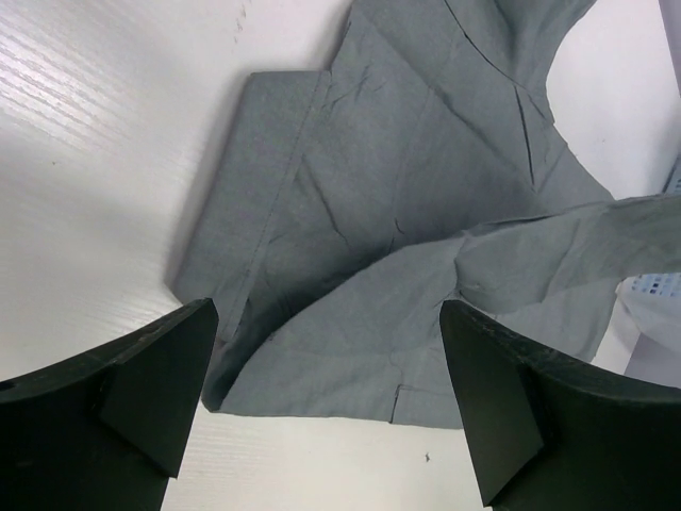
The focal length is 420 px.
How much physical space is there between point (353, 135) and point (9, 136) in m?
0.179

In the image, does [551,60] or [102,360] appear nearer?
[102,360]

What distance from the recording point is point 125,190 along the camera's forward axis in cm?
20.9

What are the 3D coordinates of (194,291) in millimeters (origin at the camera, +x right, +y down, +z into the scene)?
(-83, 16, 230)

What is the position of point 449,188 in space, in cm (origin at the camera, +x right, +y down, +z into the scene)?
(9.0, -6.2, 35.3)

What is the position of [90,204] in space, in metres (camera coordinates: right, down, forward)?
(-0.123, -0.028, 0.201)

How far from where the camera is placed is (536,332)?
508 millimetres

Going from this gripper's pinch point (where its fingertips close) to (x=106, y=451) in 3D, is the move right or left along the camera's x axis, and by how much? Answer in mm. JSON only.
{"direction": "left", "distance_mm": 42}

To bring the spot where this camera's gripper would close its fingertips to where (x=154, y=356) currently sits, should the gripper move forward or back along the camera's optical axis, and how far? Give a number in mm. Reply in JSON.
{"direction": "back", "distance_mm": 46}

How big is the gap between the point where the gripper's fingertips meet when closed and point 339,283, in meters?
0.144

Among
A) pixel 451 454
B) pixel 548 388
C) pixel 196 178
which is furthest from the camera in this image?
pixel 451 454

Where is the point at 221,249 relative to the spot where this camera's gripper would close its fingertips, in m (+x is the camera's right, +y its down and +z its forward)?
(-0.061, -0.023, 0.081)

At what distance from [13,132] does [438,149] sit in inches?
10.70

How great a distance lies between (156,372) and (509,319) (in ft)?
1.392

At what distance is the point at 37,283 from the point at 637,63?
674mm

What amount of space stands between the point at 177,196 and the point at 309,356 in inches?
5.39

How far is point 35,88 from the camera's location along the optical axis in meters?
0.179

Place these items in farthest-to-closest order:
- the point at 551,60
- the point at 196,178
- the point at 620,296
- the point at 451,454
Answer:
the point at 620,296 > the point at 451,454 > the point at 551,60 > the point at 196,178

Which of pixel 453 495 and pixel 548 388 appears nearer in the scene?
pixel 548 388

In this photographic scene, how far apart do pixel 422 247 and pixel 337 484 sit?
0.717ft

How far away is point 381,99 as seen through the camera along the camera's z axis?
0.279 m

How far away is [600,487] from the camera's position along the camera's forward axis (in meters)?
0.064

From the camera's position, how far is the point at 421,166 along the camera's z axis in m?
0.325

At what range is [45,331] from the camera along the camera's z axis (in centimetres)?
20.1

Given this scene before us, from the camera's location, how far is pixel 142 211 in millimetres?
216

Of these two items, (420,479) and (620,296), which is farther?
(620,296)

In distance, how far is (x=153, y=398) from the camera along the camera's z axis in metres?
0.103
